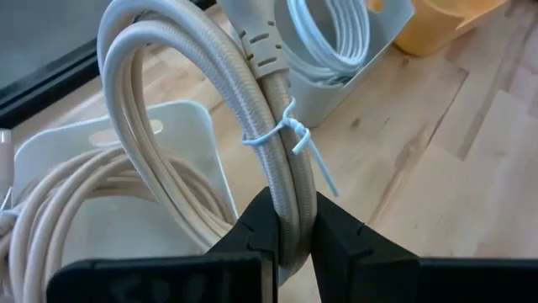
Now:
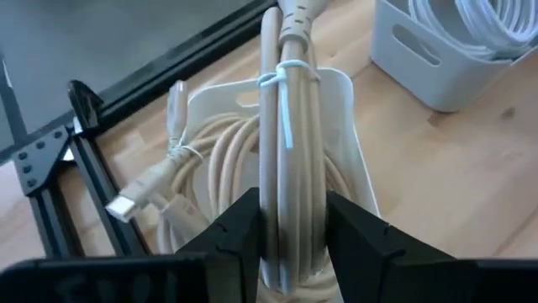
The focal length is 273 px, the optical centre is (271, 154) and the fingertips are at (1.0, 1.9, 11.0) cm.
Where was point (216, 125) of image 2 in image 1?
[47, 180]
